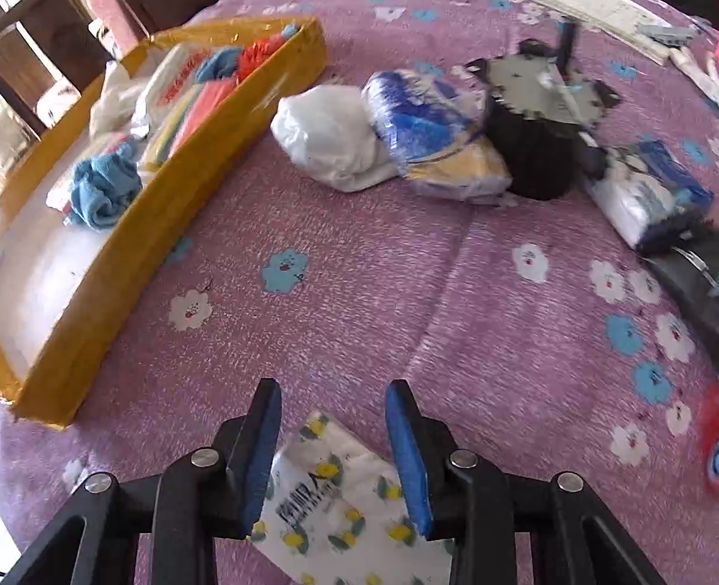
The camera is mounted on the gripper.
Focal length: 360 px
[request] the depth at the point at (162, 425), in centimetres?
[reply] Around 14.0 centimetres
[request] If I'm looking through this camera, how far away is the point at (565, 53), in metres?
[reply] Around 0.112 metres
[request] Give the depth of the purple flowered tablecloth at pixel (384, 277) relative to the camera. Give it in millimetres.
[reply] Around 157 millimetres
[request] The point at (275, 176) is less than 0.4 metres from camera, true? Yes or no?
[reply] Yes
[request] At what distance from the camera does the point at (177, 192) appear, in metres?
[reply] Around 0.166 metres
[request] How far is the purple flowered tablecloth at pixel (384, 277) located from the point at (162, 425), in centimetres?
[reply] Around 12.2 centimetres
